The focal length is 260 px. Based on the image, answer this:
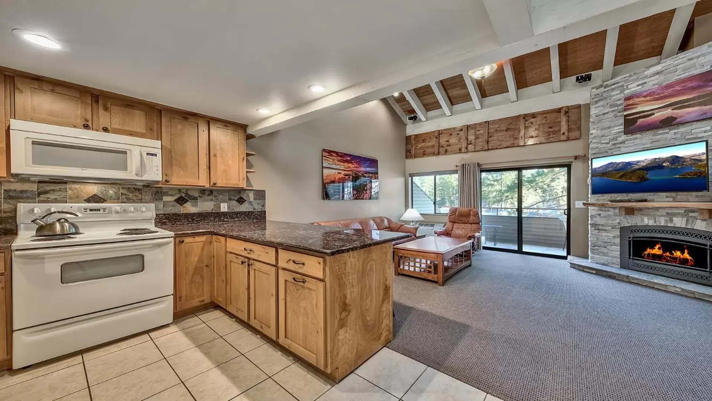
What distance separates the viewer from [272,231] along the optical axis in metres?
2.49

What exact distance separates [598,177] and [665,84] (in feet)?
4.71

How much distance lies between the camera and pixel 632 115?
155 inches

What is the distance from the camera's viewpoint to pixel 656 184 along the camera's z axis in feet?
12.1

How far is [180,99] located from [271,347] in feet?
8.14

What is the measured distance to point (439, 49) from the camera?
1829mm

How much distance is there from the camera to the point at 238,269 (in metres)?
2.38

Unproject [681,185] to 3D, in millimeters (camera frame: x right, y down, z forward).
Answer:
(4320, -199, 3457)

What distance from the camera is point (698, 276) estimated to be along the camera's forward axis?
3.33 m

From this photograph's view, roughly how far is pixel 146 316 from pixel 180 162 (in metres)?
1.54

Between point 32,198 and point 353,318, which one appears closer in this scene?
point 353,318

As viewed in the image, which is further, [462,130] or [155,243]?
[462,130]

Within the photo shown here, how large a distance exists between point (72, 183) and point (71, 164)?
1.11ft

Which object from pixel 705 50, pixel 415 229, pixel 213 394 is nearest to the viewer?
pixel 213 394

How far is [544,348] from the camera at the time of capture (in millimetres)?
2035

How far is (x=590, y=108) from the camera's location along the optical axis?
453 cm

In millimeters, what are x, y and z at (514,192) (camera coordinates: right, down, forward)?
(3474, -183, 5703)

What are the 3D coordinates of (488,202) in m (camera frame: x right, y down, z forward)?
(3.07, 0.06, 6.05)

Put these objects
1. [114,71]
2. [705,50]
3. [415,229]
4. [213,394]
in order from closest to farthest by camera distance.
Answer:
[213,394], [114,71], [705,50], [415,229]

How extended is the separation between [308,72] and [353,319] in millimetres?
1938

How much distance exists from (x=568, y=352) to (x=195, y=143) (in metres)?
4.01

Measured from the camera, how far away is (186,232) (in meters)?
2.55

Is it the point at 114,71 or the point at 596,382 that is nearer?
the point at 596,382
